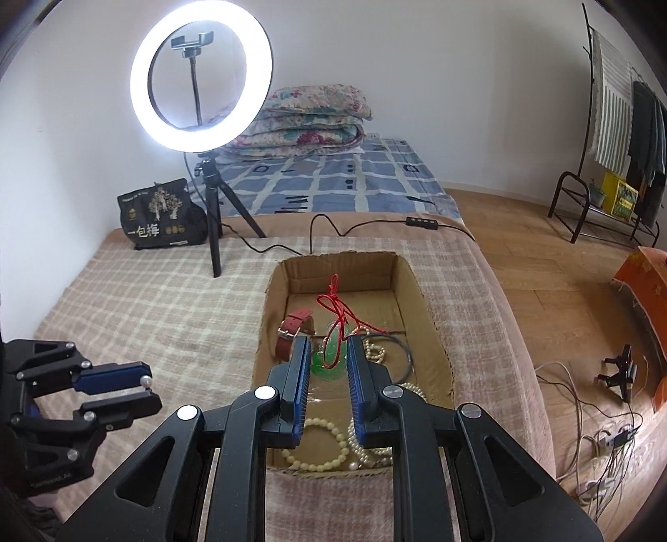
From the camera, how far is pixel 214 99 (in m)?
1.006

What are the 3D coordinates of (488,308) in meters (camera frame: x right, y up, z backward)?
(0.226, -0.044, -0.309)

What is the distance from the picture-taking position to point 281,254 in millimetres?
449

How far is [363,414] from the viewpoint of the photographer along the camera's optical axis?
72 mm

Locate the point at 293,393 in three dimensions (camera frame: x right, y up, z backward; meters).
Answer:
(-0.011, -0.038, -0.078)

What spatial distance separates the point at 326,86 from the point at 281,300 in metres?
0.958

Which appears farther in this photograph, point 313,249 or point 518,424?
point 313,249

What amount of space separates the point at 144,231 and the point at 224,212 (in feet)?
0.734

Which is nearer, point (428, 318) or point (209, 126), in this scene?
point (428, 318)

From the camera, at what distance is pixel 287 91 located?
856mm

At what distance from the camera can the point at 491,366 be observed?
0.247 m

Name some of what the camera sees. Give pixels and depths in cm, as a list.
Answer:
- cardboard box [434,329]: 23.5 cm

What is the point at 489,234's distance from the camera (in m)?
1.067

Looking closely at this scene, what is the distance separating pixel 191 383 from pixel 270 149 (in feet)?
3.362

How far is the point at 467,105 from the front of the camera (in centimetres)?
110.2

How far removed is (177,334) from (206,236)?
0.274m

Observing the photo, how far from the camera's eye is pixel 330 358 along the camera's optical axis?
0.117m

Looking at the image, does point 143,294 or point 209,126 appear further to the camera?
point 143,294
